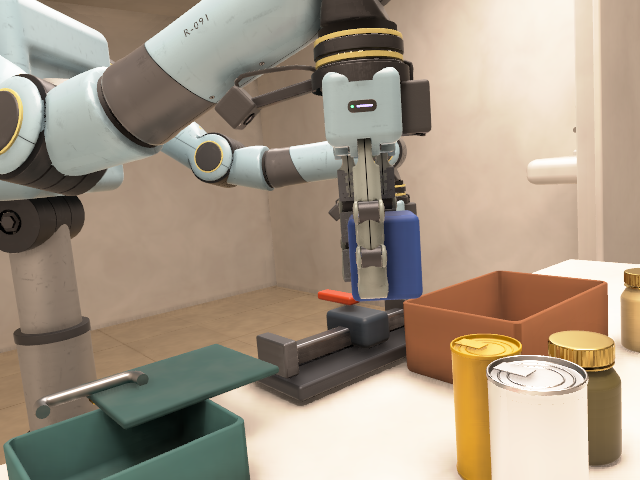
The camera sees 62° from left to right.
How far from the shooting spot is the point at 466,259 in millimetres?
3800

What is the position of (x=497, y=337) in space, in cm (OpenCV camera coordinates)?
(15.1, 8.3, 45.6)

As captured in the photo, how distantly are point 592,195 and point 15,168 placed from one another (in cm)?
222.7

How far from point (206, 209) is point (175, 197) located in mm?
335

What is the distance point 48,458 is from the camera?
0.466 metres

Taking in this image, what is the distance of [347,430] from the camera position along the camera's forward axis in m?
0.539

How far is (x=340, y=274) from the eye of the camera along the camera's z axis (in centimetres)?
487.1

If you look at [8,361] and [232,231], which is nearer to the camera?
[8,361]

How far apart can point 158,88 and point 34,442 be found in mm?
316

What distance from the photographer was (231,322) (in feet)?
14.526

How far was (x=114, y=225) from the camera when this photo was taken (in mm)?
4616

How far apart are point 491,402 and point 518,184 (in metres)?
3.304

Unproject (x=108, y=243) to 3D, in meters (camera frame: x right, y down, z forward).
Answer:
(-1.808, 0.030, 4.591)

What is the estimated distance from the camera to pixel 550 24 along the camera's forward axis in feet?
10.216

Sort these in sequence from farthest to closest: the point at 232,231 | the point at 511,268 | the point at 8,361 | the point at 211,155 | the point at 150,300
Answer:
the point at 232,231 > the point at 150,300 > the point at 8,361 > the point at 511,268 > the point at 211,155

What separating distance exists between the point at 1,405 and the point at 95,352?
87.4 cm

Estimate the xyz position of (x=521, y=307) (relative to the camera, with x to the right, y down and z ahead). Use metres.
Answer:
(0.292, 0.098, 0.779)

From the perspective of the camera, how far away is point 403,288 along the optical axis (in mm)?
375

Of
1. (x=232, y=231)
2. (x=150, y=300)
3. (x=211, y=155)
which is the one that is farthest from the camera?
(x=232, y=231)

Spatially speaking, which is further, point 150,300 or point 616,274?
point 150,300

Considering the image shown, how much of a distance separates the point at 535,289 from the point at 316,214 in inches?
168.26

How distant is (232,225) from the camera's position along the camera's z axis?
5363mm

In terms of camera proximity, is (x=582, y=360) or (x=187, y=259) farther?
(x=187, y=259)
